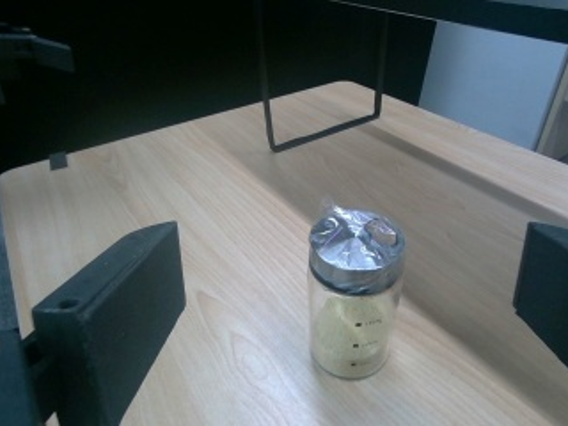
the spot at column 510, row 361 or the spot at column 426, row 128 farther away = The spot at column 426, row 128.
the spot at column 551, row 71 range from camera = 144.2 cm.
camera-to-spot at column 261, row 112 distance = 70.5 cm.
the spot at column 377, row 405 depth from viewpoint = 25.4 cm.
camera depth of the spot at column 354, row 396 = 25.9 cm.
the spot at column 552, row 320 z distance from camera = 8.2 cm.
